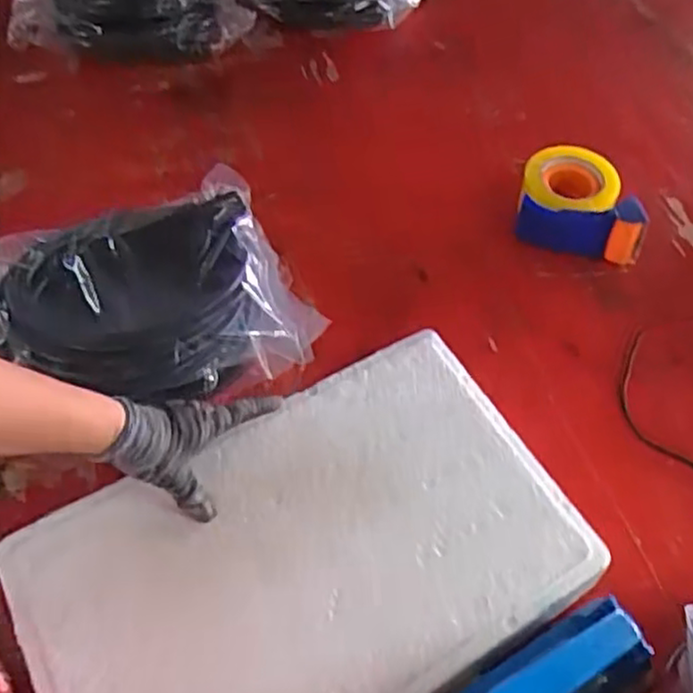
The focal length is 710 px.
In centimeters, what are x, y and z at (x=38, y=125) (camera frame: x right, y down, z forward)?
(-40.7, -29.7, 99.4)

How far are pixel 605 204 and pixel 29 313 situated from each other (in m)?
0.60

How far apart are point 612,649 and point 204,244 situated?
508 millimetres

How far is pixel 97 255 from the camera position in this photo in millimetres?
704

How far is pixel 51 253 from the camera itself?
2.319ft

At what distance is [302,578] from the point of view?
22.73 inches

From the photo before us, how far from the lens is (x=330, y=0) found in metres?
0.99

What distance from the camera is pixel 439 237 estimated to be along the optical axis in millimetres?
860

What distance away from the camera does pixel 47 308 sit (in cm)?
67.4

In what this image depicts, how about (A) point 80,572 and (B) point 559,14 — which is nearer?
(A) point 80,572

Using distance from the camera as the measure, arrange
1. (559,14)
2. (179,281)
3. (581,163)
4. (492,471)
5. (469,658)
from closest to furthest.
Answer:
(469,658)
(492,471)
(179,281)
(581,163)
(559,14)

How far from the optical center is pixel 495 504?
59.7 centimetres

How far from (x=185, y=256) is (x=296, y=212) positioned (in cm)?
21.6

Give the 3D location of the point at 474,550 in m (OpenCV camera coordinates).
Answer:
(0.106, 0.167, 0.576)

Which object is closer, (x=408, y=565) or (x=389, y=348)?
(x=408, y=565)

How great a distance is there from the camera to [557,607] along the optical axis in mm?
554

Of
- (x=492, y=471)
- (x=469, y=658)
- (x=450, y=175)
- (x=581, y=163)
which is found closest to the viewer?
(x=469, y=658)

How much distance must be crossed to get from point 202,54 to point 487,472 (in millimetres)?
751

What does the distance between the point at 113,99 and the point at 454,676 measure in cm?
83.2

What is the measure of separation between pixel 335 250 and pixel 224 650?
1.654 ft

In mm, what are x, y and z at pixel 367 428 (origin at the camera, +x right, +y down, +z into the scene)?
(21, 73, 636)

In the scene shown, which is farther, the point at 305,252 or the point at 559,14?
the point at 559,14

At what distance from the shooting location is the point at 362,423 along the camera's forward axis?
0.64 metres
